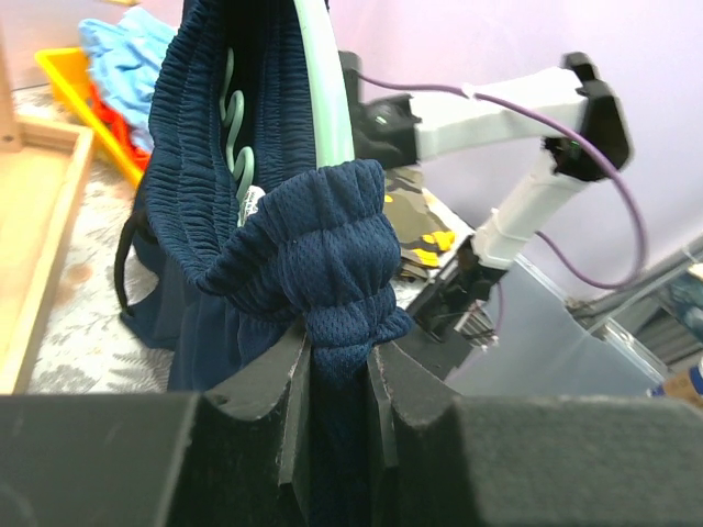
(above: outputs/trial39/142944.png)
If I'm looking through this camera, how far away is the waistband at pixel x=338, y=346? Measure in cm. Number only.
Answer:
10.7
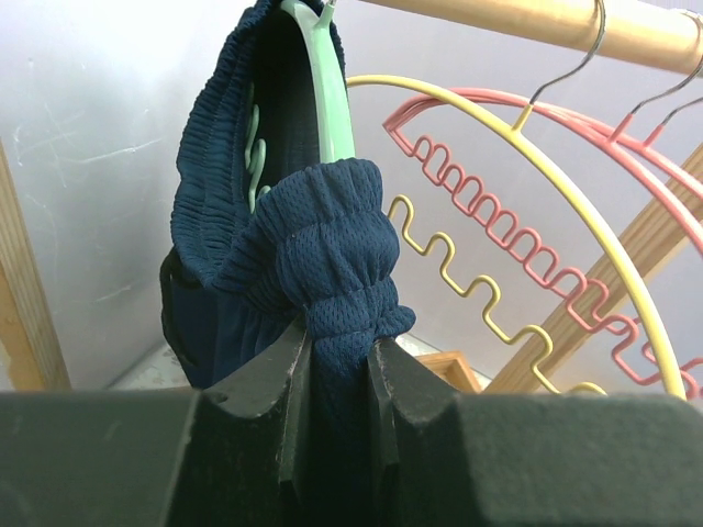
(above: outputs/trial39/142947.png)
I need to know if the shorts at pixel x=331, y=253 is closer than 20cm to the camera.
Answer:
yes
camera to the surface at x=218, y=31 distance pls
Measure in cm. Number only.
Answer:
49.1
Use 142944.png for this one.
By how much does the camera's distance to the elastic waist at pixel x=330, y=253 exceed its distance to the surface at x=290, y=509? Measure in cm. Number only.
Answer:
3.3
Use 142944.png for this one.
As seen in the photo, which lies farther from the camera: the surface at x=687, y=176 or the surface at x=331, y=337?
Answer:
surface at x=687, y=176
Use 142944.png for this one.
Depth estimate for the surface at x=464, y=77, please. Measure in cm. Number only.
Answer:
87.8
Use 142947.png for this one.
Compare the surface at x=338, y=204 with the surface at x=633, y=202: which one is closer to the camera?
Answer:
surface at x=338, y=204
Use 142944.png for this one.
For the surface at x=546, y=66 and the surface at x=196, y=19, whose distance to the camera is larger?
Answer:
surface at x=546, y=66
